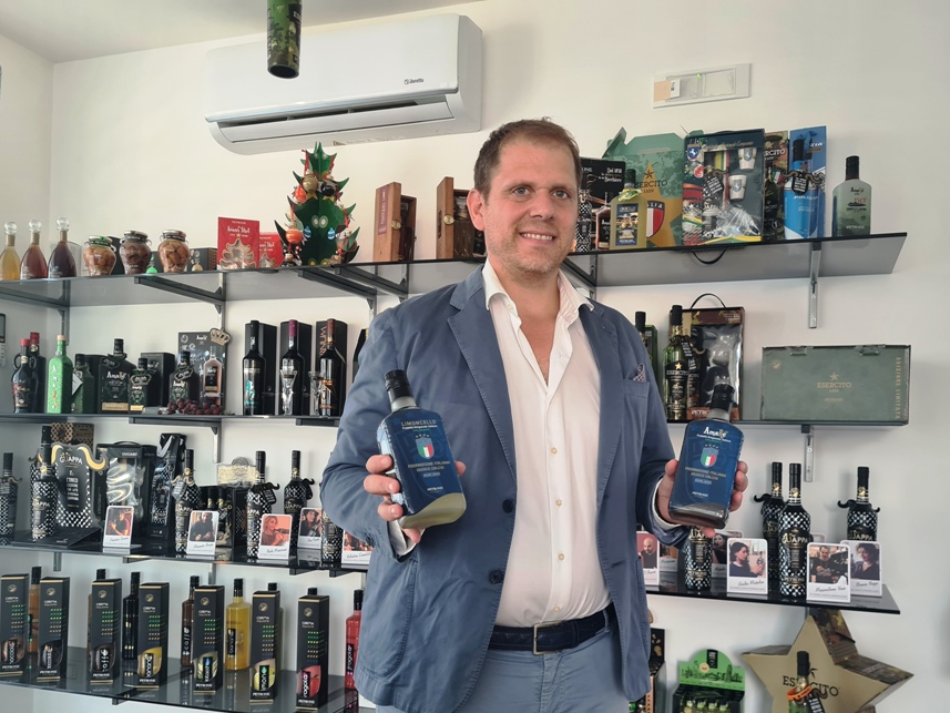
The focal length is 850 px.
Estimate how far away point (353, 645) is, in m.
2.625
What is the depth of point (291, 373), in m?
2.461
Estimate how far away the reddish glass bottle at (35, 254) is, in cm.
279.4
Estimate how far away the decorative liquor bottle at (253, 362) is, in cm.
251.9
